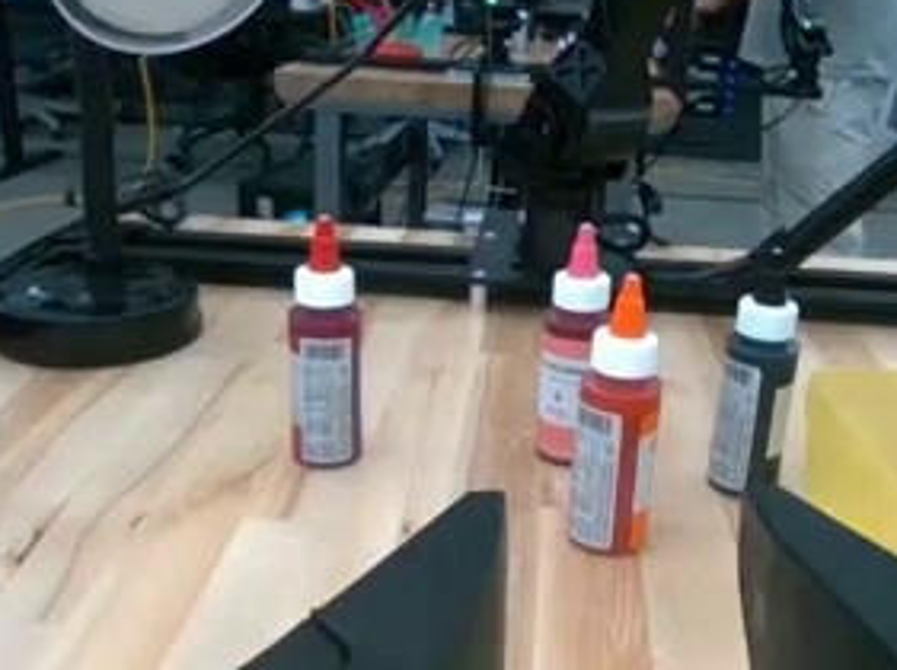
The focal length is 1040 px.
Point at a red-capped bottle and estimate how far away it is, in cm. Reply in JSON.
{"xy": [327, 314], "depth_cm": 48.1}
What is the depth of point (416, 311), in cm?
73.0
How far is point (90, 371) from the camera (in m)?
0.596
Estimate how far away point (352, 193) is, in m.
2.005
